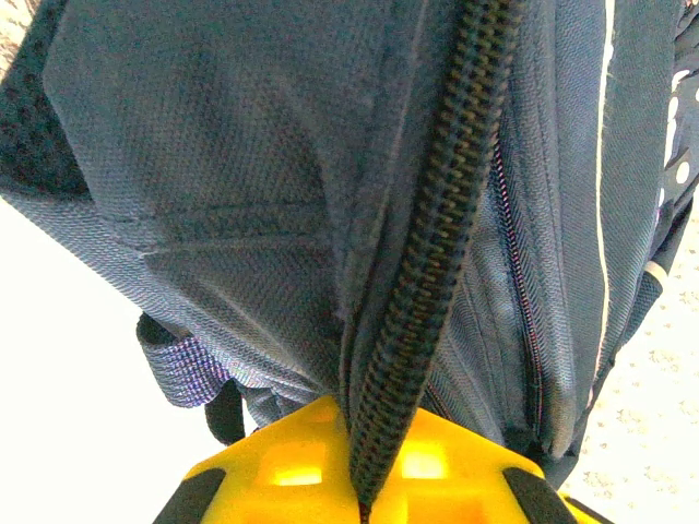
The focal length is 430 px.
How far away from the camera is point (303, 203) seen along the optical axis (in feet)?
0.242

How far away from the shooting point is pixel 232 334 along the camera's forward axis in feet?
0.298

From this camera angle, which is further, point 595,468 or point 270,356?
point 595,468

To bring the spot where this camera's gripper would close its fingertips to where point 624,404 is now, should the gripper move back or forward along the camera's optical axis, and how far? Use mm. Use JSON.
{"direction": "forward", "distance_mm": 596}

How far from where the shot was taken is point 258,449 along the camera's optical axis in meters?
0.069

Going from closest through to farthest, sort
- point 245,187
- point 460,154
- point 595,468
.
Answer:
point 460,154 < point 245,187 < point 595,468

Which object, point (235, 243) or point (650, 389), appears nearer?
point (235, 243)

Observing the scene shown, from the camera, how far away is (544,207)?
3.77 inches

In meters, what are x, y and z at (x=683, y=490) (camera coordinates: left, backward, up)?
(-0.471, -0.609, -0.327)

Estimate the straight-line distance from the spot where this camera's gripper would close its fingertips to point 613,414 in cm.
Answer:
76.1

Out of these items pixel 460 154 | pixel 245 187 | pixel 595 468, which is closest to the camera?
pixel 460 154

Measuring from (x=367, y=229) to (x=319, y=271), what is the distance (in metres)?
0.017

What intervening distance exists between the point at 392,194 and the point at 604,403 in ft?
2.626

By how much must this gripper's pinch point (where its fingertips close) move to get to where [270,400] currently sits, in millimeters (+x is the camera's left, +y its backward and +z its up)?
(24, -21, -2)

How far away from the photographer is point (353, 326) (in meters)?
0.068

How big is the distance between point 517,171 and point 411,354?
0.053 metres

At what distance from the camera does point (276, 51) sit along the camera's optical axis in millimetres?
69

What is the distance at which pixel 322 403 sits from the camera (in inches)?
3.37

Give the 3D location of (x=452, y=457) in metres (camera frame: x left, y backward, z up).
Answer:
(-0.015, -0.067, -0.031)

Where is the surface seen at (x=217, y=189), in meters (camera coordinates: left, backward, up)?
(0.024, -0.076, 0.013)

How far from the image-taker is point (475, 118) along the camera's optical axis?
54 mm

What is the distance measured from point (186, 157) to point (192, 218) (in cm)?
1.1

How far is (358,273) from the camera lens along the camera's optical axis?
0.065 metres

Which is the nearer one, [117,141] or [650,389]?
[117,141]

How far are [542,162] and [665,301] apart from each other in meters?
0.800

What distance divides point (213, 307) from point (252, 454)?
3.1 centimetres

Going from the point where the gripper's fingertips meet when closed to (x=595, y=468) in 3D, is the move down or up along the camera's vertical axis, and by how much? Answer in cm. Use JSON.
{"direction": "down", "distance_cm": 29.3}
